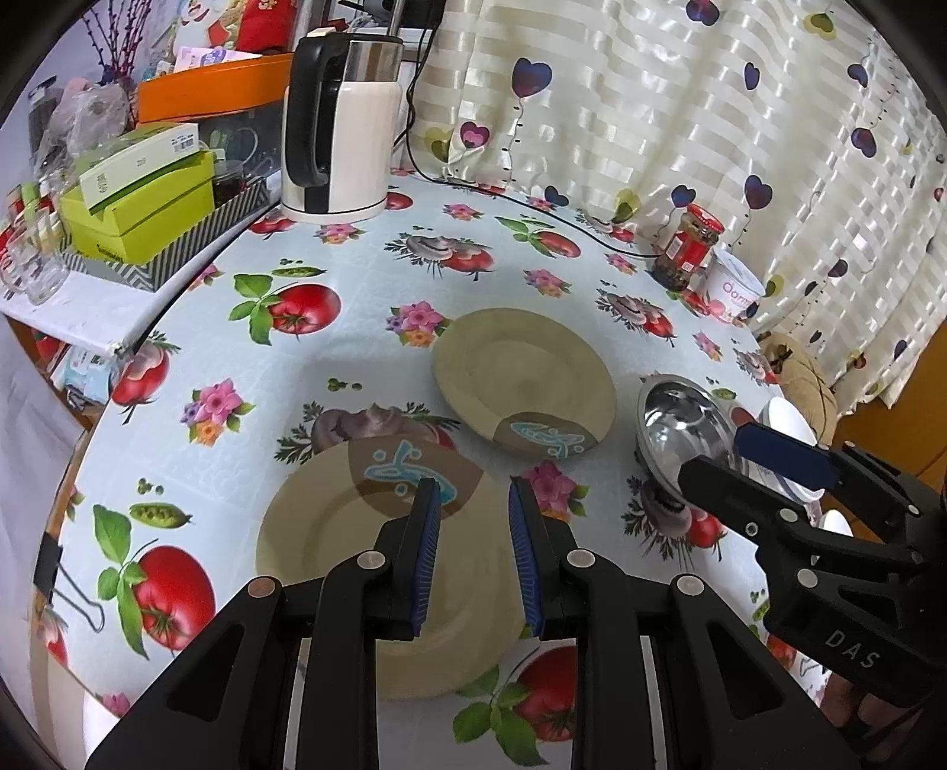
Where should a robot be, left or right of the shiny steel bowl seen at 682,423, to push it away from the side edge of the picture it's nearest?
Right
Is the shiny steel bowl seen at 682,423 closer to the image's left edge than to its right edge?
No
